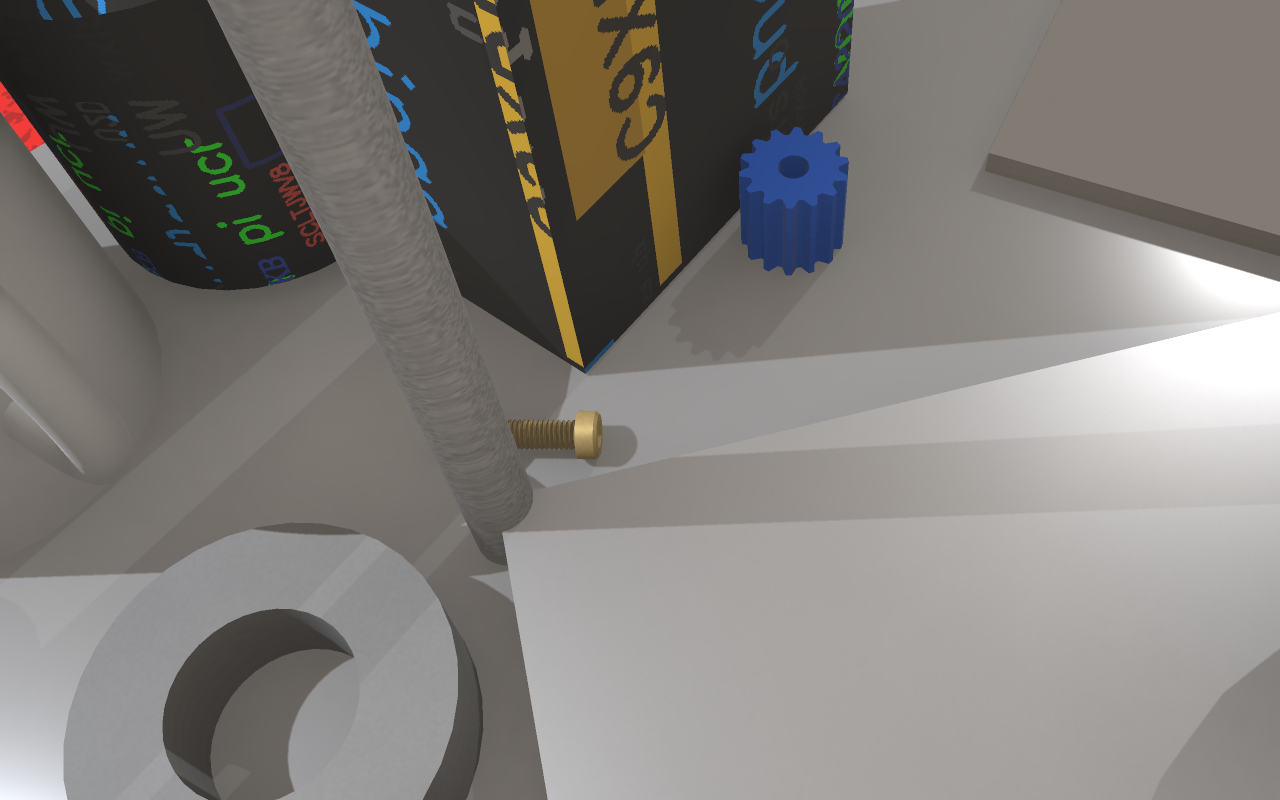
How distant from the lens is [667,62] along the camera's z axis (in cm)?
20.3

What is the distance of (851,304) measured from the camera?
24.1 cm

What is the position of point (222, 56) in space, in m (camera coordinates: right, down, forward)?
(-0.073, -0.060, 0.204)

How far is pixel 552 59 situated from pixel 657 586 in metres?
0.09

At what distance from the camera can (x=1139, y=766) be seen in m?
0.17

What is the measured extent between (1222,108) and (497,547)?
7.09 inches

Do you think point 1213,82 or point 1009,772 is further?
point 1213,82

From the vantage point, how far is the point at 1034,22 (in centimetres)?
28.0

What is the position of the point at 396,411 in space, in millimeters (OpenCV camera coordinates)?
(-49, 2, 238)

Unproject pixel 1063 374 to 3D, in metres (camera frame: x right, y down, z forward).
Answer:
(0.076, -0.005, 0.211)

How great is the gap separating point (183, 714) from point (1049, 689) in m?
0.14

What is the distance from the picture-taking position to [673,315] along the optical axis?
24.4 centimetres

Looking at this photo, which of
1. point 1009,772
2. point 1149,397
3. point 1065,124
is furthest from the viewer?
point 1065,124

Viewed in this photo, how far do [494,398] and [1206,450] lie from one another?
12.1 cm

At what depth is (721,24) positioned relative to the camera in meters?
0.21

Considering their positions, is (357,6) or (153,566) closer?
(357,6)

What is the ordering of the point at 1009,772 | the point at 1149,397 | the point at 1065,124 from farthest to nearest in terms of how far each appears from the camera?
the point at 1065,124 → the point at 1149,397 → the point at 1009,772

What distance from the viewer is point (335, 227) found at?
137 millimetres

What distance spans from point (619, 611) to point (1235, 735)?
96 millimetres

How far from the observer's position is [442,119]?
19.6 cm

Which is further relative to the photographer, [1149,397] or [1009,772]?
[1149,397]

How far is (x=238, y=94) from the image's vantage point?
0.691ft

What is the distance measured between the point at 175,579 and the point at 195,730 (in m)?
0.03
